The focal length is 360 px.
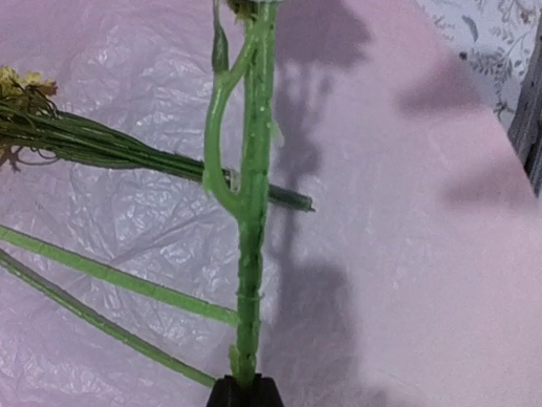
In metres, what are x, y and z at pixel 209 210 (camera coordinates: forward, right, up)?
(0.187, -0.033, -0.004)

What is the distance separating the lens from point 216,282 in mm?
180

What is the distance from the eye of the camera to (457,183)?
0.206 m

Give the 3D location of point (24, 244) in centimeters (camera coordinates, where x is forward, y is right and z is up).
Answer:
(16.9, -14.0, -2.3)

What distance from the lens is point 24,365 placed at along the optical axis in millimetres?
156

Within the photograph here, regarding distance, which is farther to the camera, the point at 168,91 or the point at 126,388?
the point at 168,91

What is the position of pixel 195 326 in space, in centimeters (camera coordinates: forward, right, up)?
(17.5, -3.9, -6.4)

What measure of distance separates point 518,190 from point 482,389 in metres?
0.134

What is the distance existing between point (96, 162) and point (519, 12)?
38.4 centimetres

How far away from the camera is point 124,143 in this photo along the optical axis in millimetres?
178

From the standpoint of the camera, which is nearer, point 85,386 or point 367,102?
point 85,386

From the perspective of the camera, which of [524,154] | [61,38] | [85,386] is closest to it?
[85,386]

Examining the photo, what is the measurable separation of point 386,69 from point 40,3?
25.1 cm

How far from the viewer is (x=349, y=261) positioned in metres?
0.190

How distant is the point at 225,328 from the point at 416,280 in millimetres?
111

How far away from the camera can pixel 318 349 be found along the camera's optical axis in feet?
0.590

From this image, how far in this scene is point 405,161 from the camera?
8.06 inches

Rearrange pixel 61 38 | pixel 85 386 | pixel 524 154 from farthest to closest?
pixel 524 154
pixel 61 38
pixel 85 386

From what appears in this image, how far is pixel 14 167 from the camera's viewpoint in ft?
0.578

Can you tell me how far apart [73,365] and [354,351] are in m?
0.156

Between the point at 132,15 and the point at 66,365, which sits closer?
the point at 66,365

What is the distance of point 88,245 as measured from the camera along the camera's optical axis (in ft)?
0.574

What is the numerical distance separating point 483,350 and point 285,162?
172 millimetres
